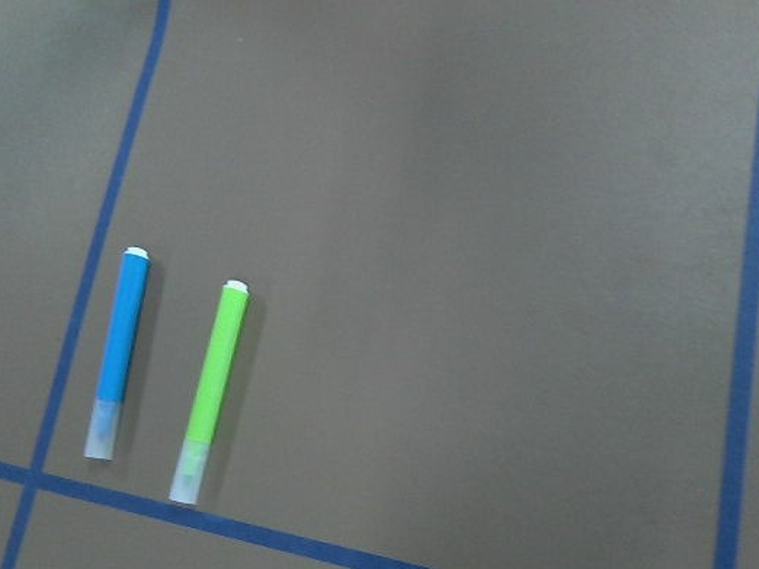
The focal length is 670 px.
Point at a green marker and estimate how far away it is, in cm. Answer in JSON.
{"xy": [230, 313], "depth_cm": 40.1}
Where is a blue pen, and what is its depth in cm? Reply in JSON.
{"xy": [133, 272], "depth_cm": 42.3}
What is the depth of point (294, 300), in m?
0.409
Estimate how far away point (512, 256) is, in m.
0.386
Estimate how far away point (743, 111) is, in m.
0.376
